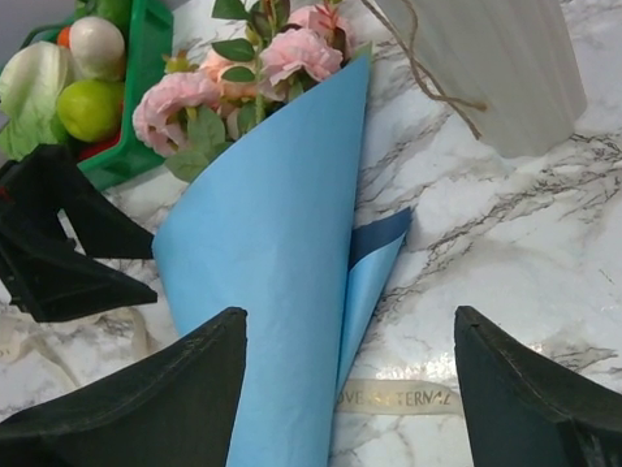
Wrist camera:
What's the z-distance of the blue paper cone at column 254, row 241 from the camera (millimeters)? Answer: 364mm
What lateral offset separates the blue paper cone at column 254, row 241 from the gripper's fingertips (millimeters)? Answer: 74mm left
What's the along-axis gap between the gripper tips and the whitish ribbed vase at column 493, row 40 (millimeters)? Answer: 159mm
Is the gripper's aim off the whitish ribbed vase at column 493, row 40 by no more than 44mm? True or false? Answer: false
